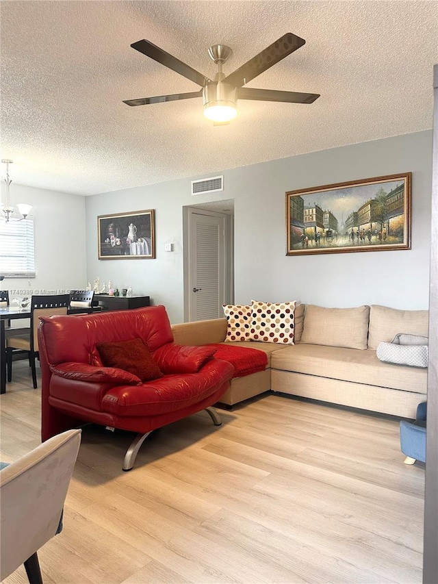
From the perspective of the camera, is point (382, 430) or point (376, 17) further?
point (382, 430)

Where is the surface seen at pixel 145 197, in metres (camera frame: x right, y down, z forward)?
(-1.12, -1.44, 6.18)

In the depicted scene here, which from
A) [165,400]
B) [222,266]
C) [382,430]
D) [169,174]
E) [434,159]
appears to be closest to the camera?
[434,159]

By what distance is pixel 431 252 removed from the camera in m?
1.35

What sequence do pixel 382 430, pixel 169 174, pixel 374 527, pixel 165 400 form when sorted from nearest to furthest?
pixel 374 527 → pixel 165 400 → pixel 382 430 → pixel 169 174

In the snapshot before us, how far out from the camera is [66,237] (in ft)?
22.2

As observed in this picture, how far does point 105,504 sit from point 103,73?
8.47ft

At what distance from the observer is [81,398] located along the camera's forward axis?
98.3 inches

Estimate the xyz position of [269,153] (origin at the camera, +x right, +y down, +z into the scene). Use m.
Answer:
(0.56, -1.55, 4.53)

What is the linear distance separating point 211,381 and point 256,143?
256 centimetres

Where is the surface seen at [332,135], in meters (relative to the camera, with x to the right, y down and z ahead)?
(1.10, -1.51, 3.92)

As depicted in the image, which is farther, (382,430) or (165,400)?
(382,430)

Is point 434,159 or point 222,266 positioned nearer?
point 434,159

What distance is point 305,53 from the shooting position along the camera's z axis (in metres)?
2.42

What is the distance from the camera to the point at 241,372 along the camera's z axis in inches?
138

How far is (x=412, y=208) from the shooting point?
3852 millimetres

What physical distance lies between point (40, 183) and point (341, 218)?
4361 millimetres

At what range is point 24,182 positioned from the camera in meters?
5.89

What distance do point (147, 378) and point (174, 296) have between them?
3163 mm

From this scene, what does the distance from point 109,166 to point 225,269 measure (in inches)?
102

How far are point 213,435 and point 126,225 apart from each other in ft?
14.0

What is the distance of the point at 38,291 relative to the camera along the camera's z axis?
21.0 ft

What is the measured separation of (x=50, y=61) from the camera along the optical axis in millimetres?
2490
